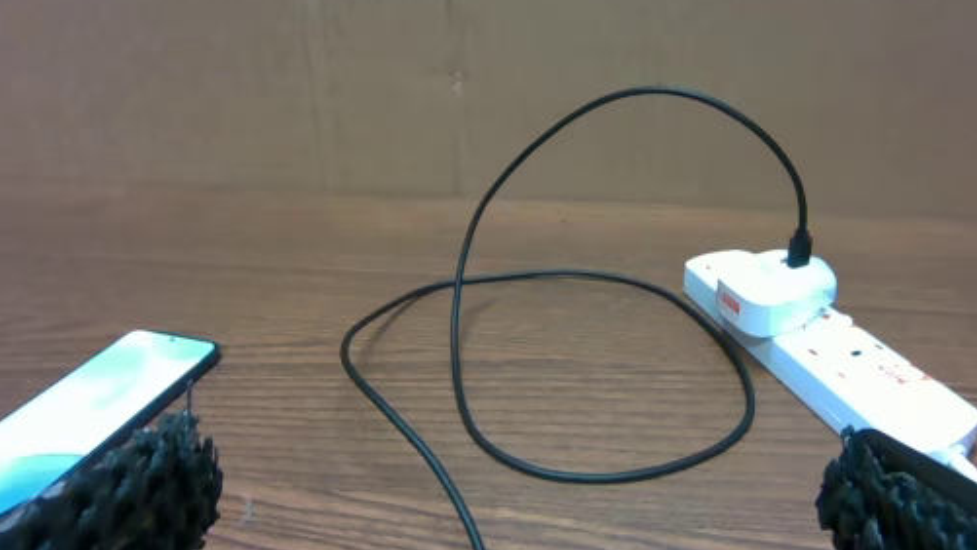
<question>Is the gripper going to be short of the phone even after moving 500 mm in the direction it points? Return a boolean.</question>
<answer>False</answer>
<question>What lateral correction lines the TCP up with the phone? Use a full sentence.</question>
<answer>For the fingers to line up with the phone, the hand should shift 261 mm to the left.</answer>
